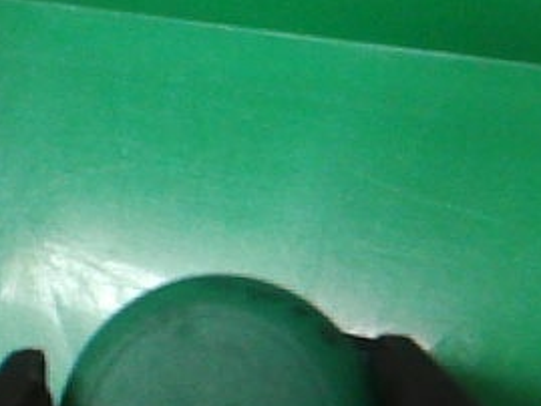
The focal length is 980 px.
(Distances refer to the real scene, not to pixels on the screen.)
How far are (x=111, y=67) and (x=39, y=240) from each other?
0.134 ft

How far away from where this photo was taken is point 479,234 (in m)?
0.19

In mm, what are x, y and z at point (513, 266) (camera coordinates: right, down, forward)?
(46, 12, 192)

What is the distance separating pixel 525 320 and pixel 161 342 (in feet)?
0.35

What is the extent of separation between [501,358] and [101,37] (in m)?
0.11

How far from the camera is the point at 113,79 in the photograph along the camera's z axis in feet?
0.70

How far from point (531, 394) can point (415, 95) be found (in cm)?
6.1

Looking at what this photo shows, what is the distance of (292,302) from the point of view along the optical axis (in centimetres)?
10.7

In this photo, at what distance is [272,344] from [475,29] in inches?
4.31

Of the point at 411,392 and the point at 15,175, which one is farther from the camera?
the point at 15,175

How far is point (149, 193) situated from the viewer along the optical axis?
20.8 centimetres

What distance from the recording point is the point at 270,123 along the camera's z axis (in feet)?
0.67

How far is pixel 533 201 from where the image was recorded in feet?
0.64

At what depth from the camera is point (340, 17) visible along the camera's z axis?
200 mm

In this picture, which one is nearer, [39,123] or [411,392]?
[411,392]

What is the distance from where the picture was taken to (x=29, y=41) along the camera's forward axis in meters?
0.22

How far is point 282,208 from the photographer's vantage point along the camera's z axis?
202mm

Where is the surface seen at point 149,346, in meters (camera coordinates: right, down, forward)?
(-0.013, 0.015, 0.102)

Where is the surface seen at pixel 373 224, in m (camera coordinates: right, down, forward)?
(0.020, 0.004, 0.198)

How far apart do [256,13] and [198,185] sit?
3.8 cm

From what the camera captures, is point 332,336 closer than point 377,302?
Yes
